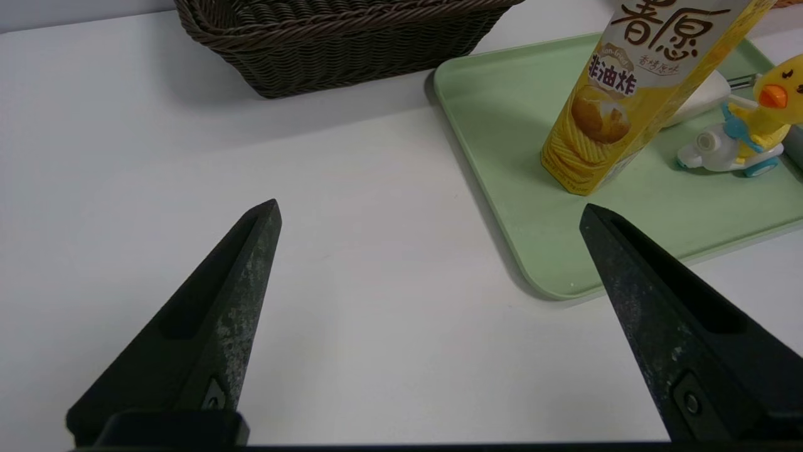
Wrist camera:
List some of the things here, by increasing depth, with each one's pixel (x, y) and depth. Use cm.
1. yellow snack box: [652, 55], 23.9 cm
2. brown wicker basket: [280, 48], 31.4 cm
3. yellow duck toy: [749, 140], 33.6 cm
4. green tray: [501, 107], 40.6 cm

